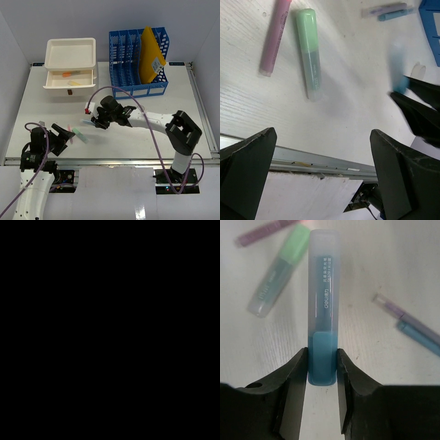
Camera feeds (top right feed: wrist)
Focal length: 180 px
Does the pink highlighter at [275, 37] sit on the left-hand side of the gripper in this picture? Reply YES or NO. YES
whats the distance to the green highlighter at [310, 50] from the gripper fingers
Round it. About 11cm from the green highlighter at [310, 50].
